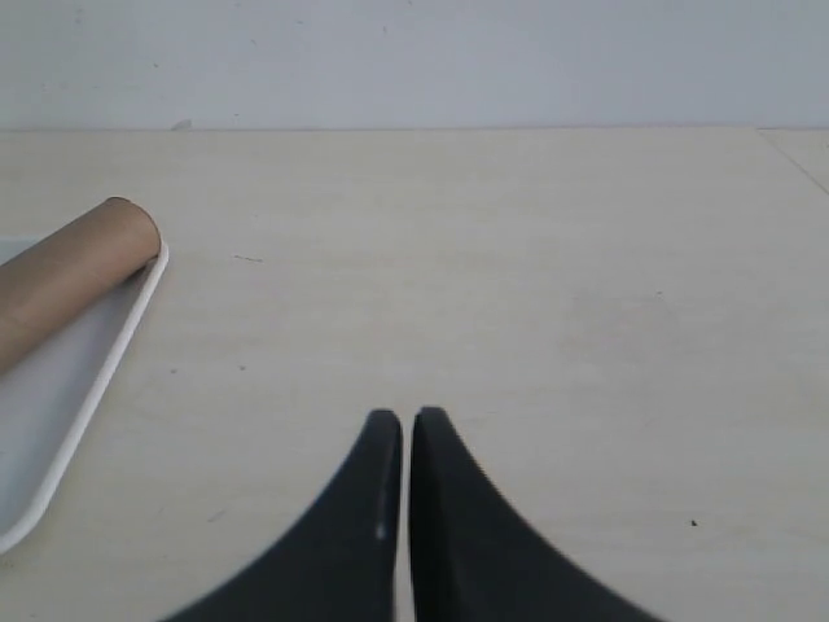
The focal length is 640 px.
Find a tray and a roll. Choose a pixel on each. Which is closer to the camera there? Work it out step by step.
Tray: at (53, 391), depth: about 36.4 cm
Roll: at (91, 255), depth: about 40.7 cm
Depths: 36.4 < 40.7
Answer: tray
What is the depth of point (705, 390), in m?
0.362
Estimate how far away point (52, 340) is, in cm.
40.0
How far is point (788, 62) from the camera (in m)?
0.632
